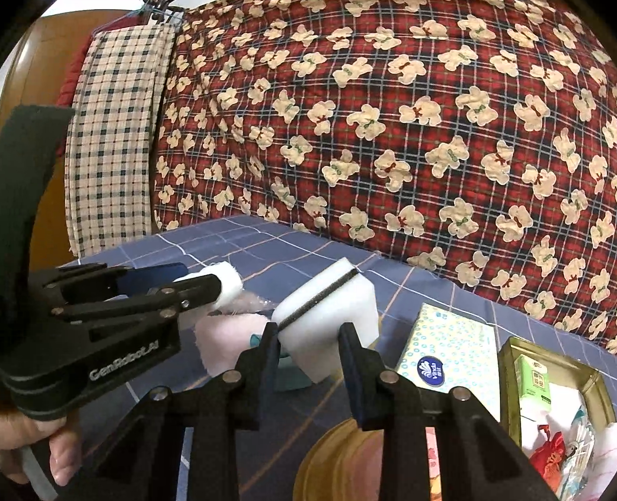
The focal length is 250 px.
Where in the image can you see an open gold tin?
(509, 374)

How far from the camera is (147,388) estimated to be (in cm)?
14.3

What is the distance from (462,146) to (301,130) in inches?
12.33

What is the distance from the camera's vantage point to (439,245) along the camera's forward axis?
1.330 ft

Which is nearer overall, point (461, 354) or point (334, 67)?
point (461, 354)

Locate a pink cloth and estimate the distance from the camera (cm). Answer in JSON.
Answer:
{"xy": [224, 343], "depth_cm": 17.8}

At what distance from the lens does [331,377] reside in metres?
0.20

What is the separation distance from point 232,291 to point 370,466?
14.2cm

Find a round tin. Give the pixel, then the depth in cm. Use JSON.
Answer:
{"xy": [337, 471], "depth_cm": 7.9}

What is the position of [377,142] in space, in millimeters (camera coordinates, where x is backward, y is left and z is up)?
(-398, -122, 195)

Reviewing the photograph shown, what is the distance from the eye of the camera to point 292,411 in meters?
0.16

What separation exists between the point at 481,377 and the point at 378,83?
18.07 inches

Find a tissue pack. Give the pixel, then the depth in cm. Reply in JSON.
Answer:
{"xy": [448, 350], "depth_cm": 16.2}

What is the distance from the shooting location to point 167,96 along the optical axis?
0.69m

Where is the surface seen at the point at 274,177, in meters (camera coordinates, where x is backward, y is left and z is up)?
(-0.552, 0.079, 0.170)

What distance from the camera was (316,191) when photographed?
1.641 ft

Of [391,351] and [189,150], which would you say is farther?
[189,150]

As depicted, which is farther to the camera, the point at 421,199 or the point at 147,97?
the point at 147,97

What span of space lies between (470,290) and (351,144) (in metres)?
0.36

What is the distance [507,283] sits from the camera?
35.2 cm

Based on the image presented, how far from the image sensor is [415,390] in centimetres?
6.5

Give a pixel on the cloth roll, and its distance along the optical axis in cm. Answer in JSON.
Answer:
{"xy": [231, 277], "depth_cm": 16.8}
